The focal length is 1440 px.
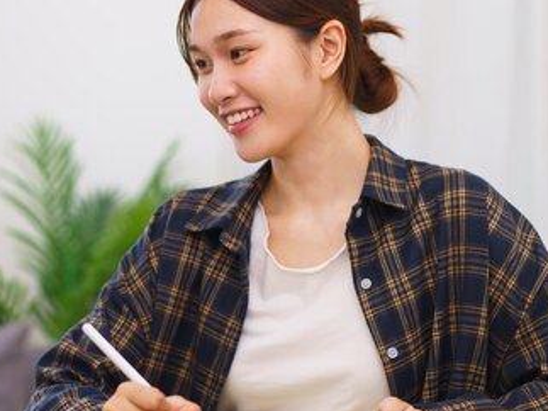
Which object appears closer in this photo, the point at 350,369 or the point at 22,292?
the point at 350,369

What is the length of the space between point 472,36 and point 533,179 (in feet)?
1.27

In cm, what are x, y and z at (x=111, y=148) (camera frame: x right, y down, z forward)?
(-45, -16, 393)

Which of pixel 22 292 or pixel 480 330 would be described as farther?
pixel 22 292

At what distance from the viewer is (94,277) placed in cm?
350

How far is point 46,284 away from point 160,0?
2.75ft

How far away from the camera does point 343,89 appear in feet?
6.71

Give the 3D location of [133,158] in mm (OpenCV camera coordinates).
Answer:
(-385, -127, 3914)

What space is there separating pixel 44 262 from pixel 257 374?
1900 millimetres

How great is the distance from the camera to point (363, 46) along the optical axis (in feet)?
6.79

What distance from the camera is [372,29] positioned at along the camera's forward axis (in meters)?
2.09

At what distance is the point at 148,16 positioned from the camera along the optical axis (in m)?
3.90

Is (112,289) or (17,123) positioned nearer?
(112,289)

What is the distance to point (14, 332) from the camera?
340cm

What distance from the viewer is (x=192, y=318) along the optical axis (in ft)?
6.36

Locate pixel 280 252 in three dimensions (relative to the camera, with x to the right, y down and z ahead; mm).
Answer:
(9, 63, 1951)

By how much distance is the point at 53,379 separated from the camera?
179cm

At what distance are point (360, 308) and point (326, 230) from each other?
13 centimetres

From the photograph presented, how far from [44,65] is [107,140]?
28 cm

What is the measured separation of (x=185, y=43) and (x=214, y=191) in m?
0.22

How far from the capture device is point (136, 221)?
3.48m
